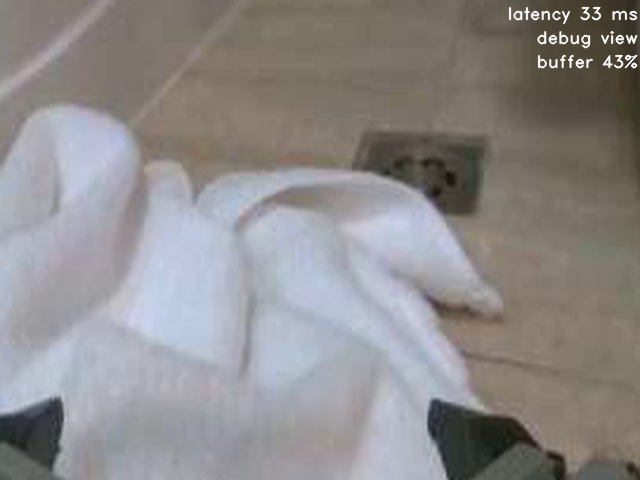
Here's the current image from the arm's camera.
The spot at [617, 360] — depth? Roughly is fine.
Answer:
Close to 0.45 m.
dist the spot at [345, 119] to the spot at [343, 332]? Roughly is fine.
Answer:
0.33 m or so.
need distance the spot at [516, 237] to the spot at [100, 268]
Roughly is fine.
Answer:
They're about 0.29 m apart.
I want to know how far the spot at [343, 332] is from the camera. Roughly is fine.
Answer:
0.35 m from the camera.
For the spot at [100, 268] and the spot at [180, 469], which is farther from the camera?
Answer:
The more distant is the spot at [100, 268].
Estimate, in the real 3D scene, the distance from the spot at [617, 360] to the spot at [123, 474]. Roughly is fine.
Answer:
Somewhere around 0.29 m.
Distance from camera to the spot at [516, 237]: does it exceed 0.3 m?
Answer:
Yes
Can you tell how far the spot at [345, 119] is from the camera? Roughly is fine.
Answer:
Estimated at 0.66 m.
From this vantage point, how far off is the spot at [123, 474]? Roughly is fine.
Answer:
Depth: 0.27 m.
